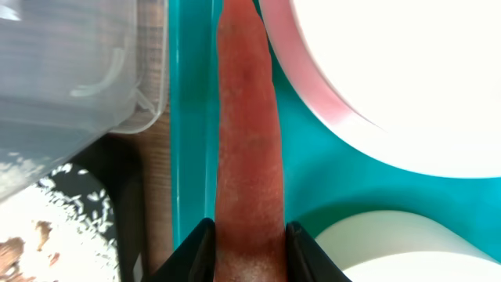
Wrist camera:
The teal tray at (341, 184) sits 7.3cm from the gripper's fingertips.
To touch the carrot at (249, 197), the robot must shift its gripper 0.0cm right, 2.0cm up and 0.4cm back.
